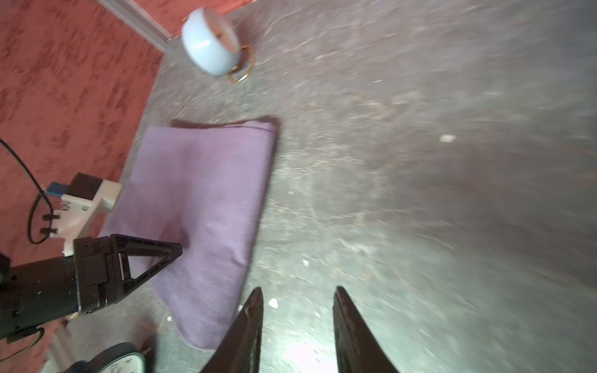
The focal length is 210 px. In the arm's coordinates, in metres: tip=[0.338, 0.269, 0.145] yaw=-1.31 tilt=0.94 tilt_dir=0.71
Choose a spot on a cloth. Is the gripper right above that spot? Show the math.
Cloth: at (208, 170)
Going straight down, the gripper lands at: (363, 280)
Error right in the image ≈ -0.214 m
Error up in the image ≈ 0.143 m
Image right, in the arm's axes = (cos(yaw), sin(yaw)) = (cos(-1.31), sin(-1.31)) = (0.258, -0.966)
Image up, in the arm's axes = (-sin(yaw), cos(yaw)) = (0.966, 0.258)
Move = error right × image right + error up × image up = -0.214 × (0.258, -0.966) + 0.143 × (0.966, 0.258) = (0.083, 0.244) m
Target = tip + move = (0.338, 0.269) + (0.083, 0.244) = (0.421, 0.513) m
Length of the move = √(0.083² + 0.244²) = 0.258 m
Lined up (within 0.02 m)? 0.258 ≥ 0.02, so no
